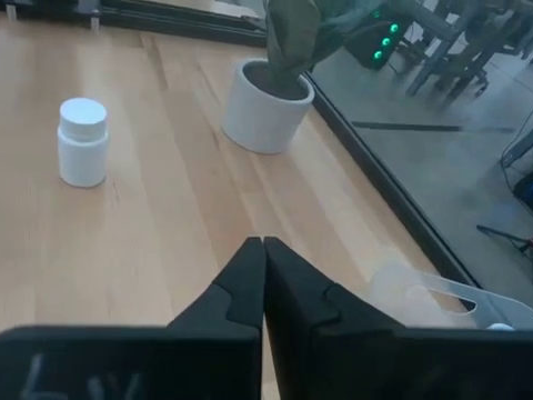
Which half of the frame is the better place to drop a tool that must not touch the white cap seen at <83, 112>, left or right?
right
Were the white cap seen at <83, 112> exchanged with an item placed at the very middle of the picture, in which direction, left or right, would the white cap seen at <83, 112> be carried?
right
